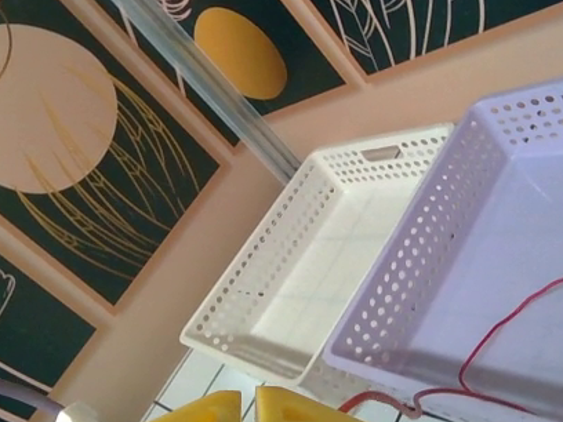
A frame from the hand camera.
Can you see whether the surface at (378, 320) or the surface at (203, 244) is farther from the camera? The surface at (203, 244)
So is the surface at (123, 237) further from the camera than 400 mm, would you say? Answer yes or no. Yes
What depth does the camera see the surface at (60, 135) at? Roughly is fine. 799 mm
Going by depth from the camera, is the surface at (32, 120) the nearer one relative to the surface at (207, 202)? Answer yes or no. Yes
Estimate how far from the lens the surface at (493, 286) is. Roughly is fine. 519 mm
